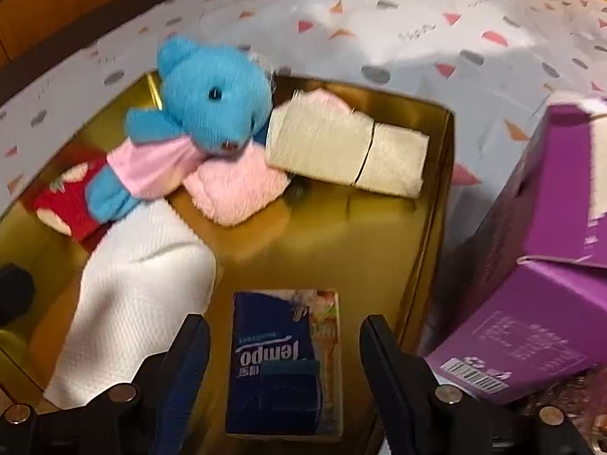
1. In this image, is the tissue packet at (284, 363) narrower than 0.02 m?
no
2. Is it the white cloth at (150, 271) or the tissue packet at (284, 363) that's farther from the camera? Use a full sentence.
As for the white cloth at (150, 271) and the tissue packet at (284, 363), the farther away is the white cloth.
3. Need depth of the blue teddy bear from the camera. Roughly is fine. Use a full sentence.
From the lens, the blue teddy bear is about 0.20 m away.
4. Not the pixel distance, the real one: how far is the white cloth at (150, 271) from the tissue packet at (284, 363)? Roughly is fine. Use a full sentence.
The real-world distance between the white cloth at (150, 271) and the tissue packet at (284, 363) is approximately 0.10 m.
